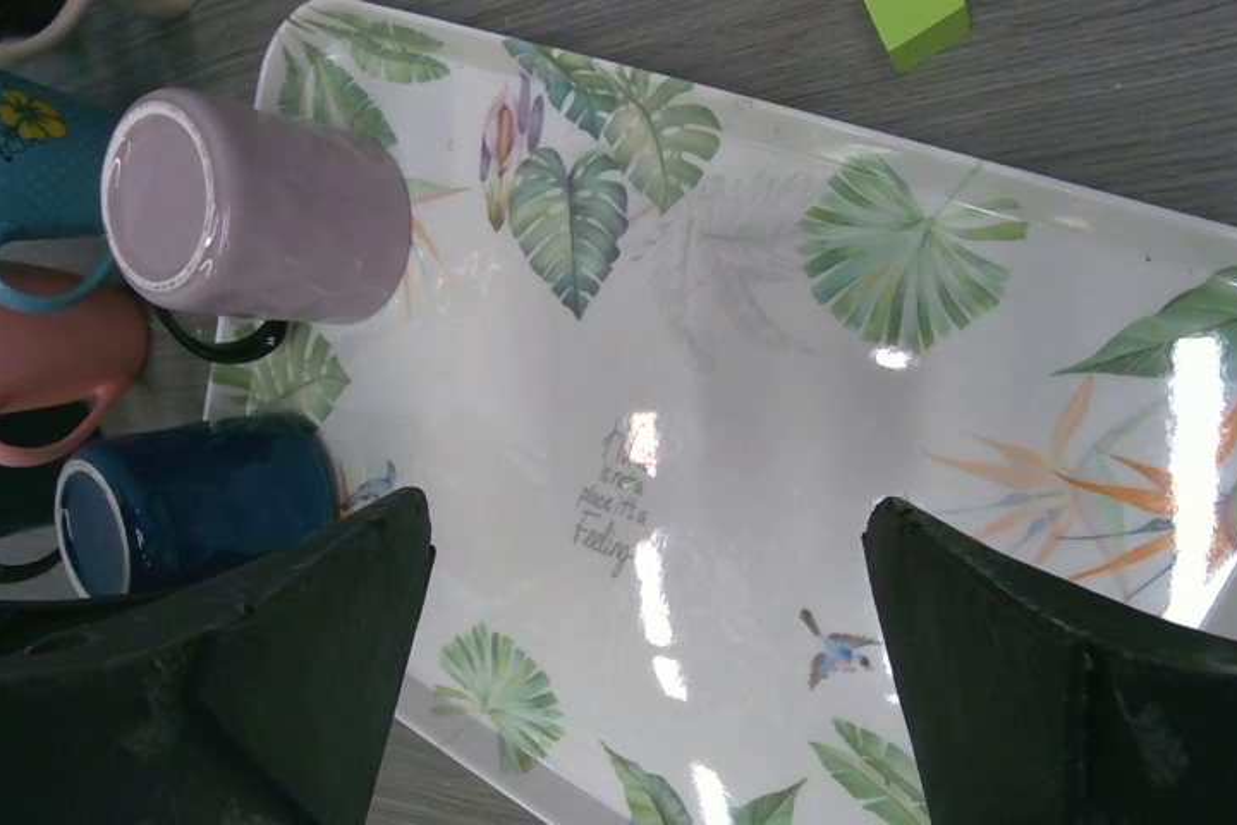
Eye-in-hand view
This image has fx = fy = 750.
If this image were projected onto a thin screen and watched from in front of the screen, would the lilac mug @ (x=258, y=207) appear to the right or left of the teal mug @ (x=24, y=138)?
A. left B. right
B

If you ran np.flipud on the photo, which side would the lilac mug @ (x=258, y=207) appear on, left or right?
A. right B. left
B

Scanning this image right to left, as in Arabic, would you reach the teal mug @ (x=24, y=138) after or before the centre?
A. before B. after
B

